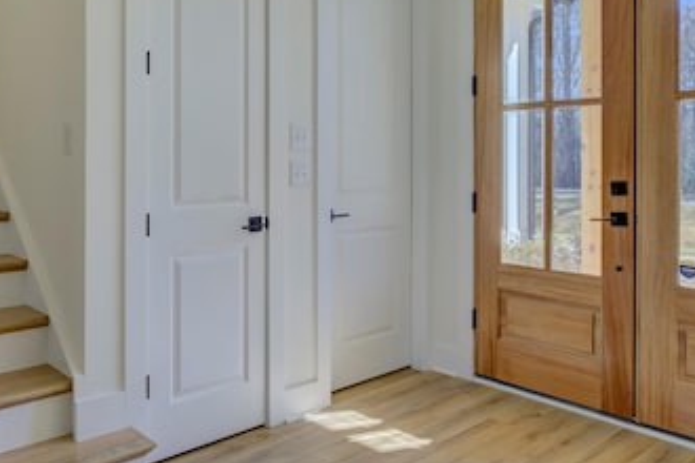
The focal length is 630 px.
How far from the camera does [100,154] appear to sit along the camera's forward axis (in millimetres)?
2297

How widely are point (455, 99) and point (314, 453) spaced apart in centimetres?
202

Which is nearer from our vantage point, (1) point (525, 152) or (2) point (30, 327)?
(2) point (30, 327)

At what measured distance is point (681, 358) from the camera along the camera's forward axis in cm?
302

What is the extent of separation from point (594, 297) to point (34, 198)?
2660mm

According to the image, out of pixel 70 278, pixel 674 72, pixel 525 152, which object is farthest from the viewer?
pixel 525 152

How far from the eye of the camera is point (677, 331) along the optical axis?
301 cm

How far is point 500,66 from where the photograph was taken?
3.42 metres

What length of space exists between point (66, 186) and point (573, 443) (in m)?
2.44

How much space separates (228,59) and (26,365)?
4.95 feet

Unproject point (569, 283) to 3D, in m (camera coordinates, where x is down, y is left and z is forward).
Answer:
(0.23, -1.08, 3.32)

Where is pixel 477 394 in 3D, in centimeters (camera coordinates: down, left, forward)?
(84, -66, 356)

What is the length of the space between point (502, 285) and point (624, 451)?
0.95m

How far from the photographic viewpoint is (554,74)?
3.24 metres

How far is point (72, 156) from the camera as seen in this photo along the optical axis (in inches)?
92.2

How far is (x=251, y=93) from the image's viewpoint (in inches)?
110

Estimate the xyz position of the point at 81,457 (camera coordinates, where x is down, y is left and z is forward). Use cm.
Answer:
(78, 94, 225)

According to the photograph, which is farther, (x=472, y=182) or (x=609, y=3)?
(x=472, y=182)

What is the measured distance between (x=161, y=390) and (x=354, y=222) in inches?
54.5

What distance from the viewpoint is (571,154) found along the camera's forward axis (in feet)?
10.6

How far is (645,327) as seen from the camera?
3.10 meters

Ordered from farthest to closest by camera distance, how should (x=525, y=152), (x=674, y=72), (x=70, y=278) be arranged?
1. (x=525, y=152)
2. (x=674, y=72)
3. (x=70, y=278)

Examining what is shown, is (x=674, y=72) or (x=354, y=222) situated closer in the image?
(x=674, y=72)
